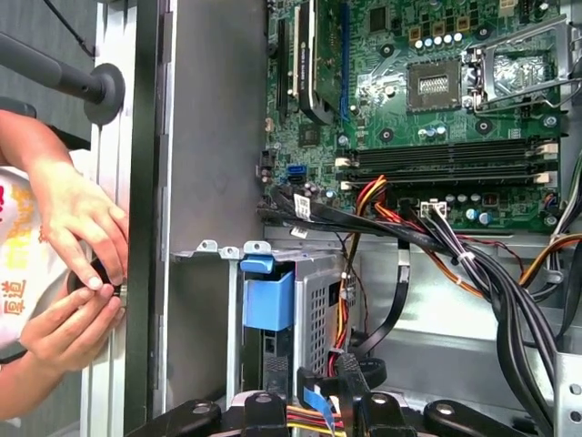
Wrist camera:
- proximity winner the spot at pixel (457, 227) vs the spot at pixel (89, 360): The spot at pixel (457, 227)
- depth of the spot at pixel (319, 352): 232 mm
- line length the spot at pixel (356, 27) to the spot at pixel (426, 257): 215 mm
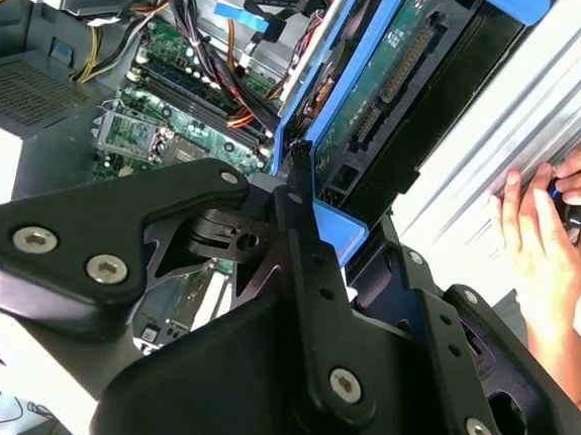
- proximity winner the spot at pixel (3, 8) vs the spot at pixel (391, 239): The spot at pixel (391, 239)
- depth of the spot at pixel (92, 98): 403 mm
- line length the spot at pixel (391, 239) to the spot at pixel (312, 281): 56 mm
